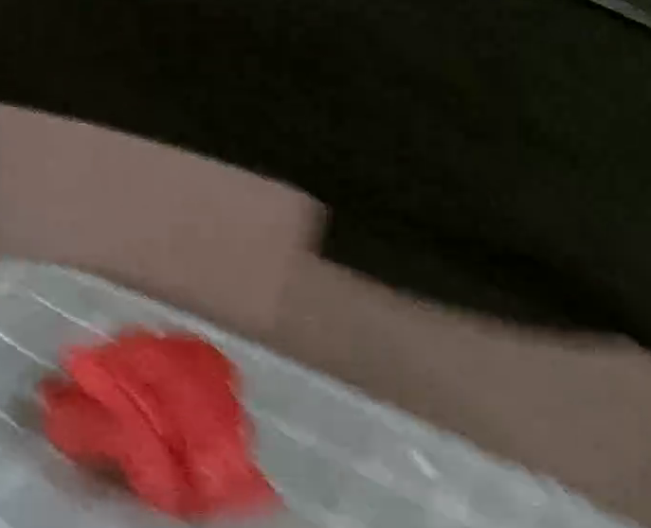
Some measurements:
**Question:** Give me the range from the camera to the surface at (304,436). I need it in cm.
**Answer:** 31.9 cm or so.

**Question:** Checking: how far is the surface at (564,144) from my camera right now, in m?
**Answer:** I'd say 0.277 m.

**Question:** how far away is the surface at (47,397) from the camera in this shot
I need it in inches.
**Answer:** The depth is 8.6 in.

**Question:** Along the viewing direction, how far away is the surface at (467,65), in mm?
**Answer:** It's 284 mm away.

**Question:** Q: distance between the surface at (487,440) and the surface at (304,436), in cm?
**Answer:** I get 12.1 cm.

